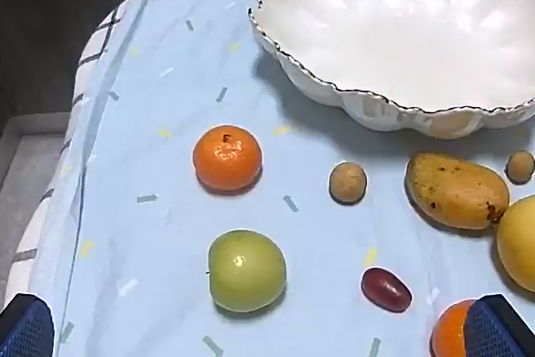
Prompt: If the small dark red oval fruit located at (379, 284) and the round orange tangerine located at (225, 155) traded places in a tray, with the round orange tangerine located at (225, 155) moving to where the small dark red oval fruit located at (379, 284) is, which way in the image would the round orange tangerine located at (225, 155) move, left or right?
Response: right

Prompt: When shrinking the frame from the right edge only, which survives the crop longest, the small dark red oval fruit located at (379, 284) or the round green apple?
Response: the round green apple

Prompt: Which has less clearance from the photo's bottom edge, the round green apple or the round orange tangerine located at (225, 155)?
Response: the round green apple

